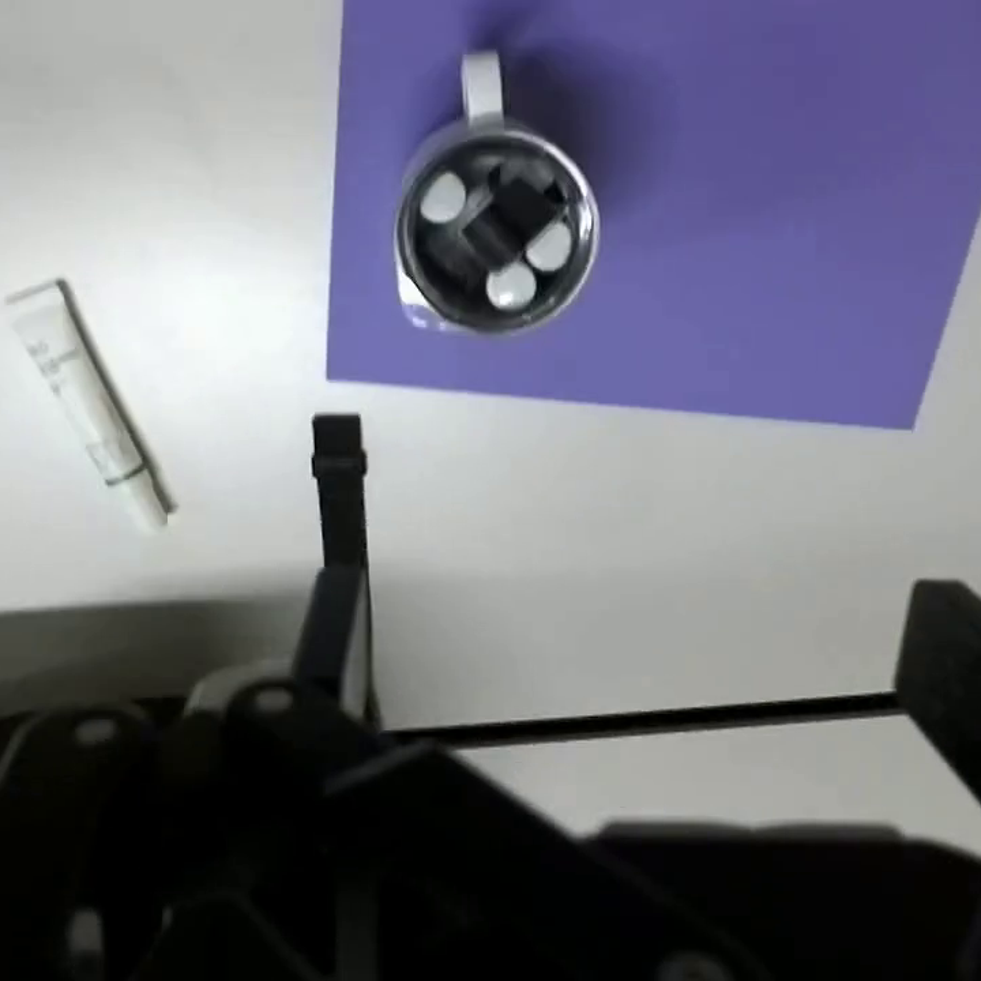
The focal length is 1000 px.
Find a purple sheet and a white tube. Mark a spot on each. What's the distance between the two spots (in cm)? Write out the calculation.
Purple sheet: pixel (775, 124), depth ≈ 49.3 cm
White tube: pixel (42, 318), depth ≈ 51.4 cm
Offset in the image plane ≈ 38.1 cm
Depth offset = 51.4 − 49.3 = 2.1 cm
Distance = √(offset in the image plane² + depth offset²) = √(38.1² + 2.1²) = 38.2 cm
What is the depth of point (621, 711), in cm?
64.5
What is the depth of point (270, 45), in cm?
47.2
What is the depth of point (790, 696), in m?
0.644
